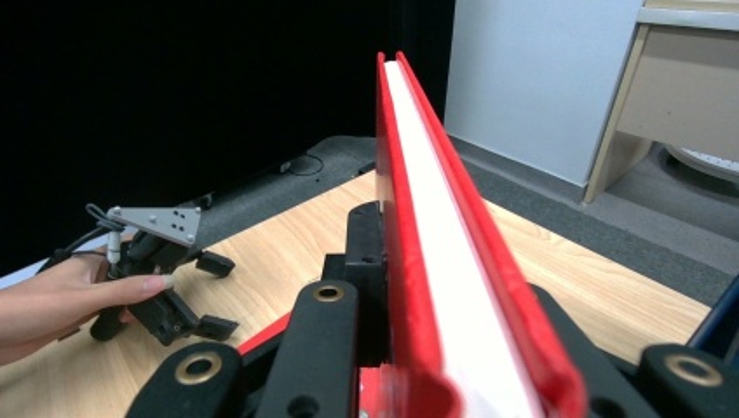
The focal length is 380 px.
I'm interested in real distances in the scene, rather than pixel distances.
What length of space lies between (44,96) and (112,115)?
0.162m

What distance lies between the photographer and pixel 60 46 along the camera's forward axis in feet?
3.224

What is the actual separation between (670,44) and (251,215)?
1.577 meters

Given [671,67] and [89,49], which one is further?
[671,67]

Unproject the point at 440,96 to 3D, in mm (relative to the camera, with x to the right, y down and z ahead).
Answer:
(290, -454, 1527)

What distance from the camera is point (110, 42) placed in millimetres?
1050

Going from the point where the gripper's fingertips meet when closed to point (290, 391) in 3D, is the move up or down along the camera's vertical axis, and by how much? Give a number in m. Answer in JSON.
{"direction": "down", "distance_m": 0.019}

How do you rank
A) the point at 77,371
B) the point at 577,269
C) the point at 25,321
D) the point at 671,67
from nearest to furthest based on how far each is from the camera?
the point at 25,321
the point at 77,371
the point at 577,269
the point at 671,67

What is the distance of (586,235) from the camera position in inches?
54.15

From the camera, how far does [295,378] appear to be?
5.6 cm

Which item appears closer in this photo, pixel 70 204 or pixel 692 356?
pixel 692 356

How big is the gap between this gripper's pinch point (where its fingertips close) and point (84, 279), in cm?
35.2

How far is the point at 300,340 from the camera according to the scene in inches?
2.51

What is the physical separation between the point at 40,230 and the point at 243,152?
0.697 m

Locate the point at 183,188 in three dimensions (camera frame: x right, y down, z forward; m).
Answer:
(-0.703, -0.076, 1.438)

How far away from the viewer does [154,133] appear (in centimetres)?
125.4

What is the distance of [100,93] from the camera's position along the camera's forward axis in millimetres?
1092

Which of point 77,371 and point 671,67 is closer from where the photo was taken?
point 77,371

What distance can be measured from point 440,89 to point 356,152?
0.646 metres

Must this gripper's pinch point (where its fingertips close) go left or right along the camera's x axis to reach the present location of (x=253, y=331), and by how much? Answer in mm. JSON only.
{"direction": "left", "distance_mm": 129}

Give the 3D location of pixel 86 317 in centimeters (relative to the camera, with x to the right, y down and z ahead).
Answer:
(-26.7, 10.3, 35.6)

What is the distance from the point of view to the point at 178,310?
35.5 cm

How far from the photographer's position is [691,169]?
5.532ft

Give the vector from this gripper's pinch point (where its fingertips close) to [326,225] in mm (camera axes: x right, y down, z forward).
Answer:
(-67, 17, 425)

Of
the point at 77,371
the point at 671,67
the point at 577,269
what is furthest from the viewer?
the point at 671,67

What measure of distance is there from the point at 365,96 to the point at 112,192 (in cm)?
105.9

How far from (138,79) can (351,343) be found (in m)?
1.350
